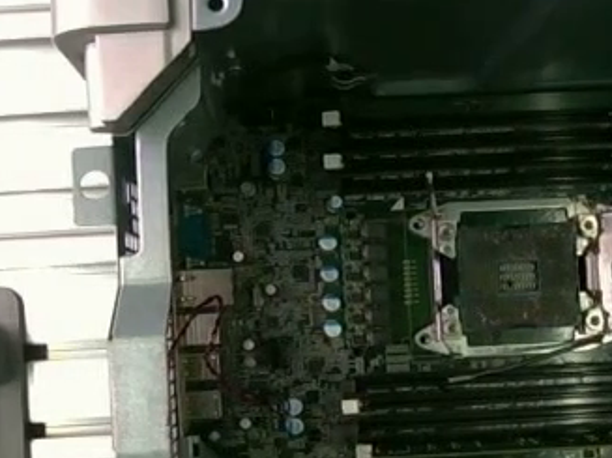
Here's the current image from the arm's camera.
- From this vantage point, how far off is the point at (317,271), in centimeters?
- 36.0 centimeters
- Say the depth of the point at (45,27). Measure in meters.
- 0.391 meters
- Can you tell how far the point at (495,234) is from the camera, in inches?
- 14.3 inches
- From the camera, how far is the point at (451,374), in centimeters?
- 35.5 centimeters
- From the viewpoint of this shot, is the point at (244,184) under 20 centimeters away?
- no
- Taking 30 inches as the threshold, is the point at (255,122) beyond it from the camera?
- no
